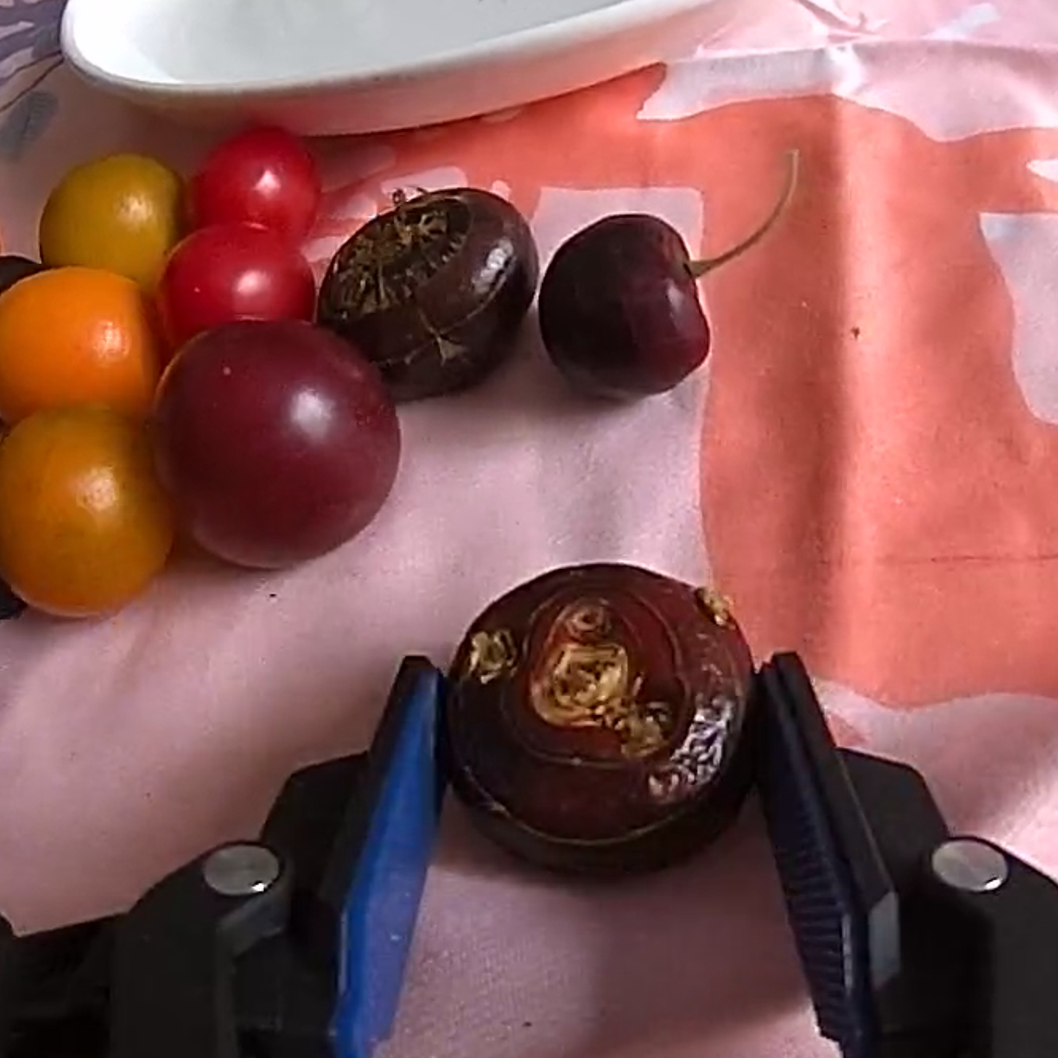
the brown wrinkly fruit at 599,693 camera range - 110mm.
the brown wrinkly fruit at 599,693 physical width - 35mm.
